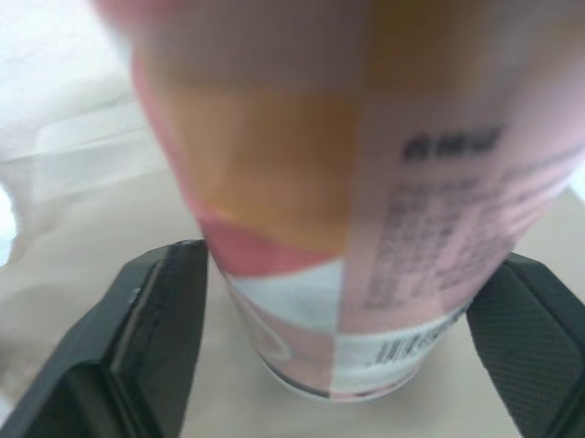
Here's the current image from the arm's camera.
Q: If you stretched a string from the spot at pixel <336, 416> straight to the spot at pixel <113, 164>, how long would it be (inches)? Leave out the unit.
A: 5.2
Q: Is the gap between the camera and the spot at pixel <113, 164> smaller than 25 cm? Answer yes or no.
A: Yes.
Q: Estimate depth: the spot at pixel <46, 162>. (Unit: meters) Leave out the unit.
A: 0.159
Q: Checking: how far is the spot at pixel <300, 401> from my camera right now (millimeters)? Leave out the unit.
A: 83
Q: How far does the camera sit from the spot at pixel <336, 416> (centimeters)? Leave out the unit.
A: 8.2
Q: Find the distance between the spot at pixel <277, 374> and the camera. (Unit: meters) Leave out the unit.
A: 0.083
